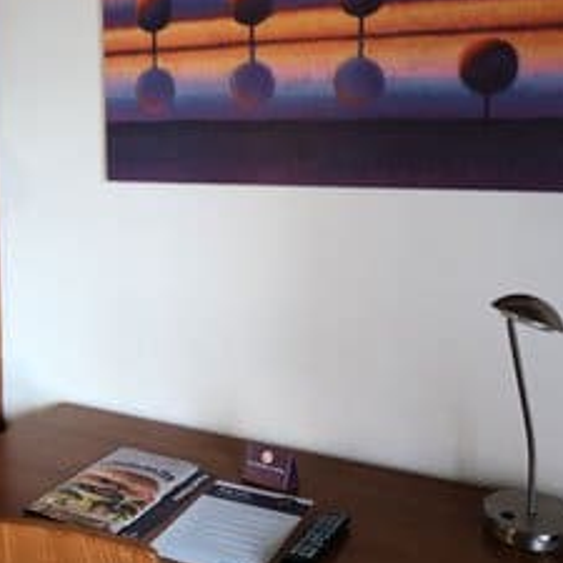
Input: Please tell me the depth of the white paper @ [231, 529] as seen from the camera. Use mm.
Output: 1262 mm.
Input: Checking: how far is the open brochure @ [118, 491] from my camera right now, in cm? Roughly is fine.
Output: 136 cm.
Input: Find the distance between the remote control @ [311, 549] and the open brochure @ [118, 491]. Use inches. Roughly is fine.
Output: 13 in.
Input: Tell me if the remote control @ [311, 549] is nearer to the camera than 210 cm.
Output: Yes.
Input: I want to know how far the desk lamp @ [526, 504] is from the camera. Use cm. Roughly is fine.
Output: 125 cm.
